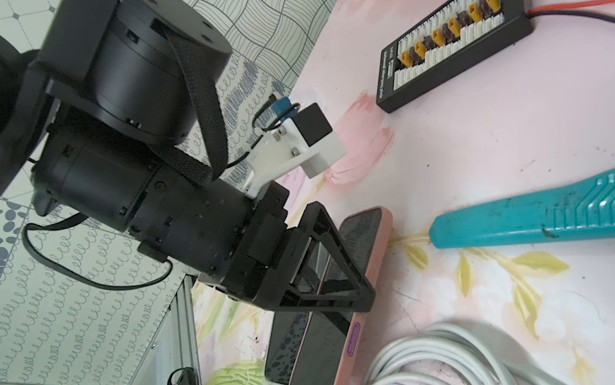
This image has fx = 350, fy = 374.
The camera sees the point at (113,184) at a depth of 20.0 centimetres.
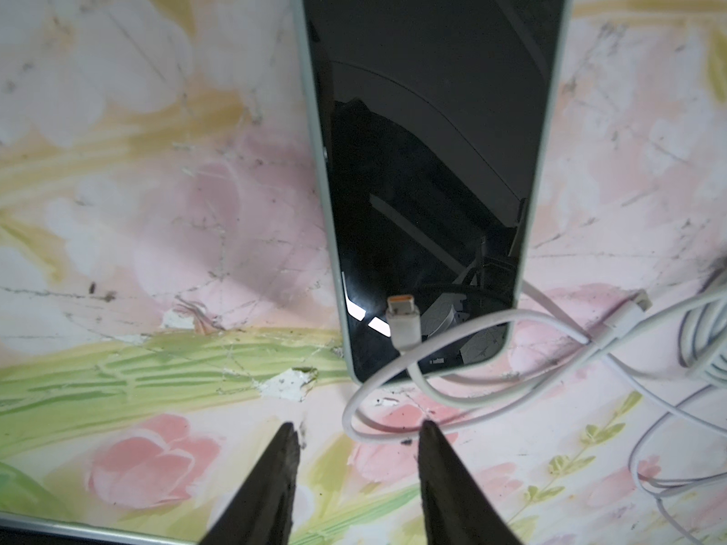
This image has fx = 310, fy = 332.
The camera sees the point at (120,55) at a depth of 7.7 centimetres.
